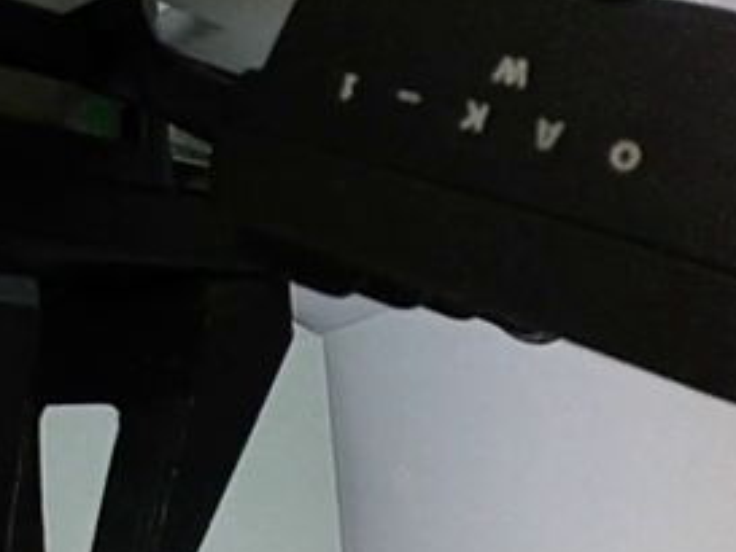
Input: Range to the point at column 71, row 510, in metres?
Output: 0.536m
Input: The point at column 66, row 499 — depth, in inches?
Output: 21.0in
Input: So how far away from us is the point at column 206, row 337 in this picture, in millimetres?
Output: 118mm
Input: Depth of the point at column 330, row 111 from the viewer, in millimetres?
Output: 67mm
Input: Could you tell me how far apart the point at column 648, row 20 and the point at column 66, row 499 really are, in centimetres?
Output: 54.1cm
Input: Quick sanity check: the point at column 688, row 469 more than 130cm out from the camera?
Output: No
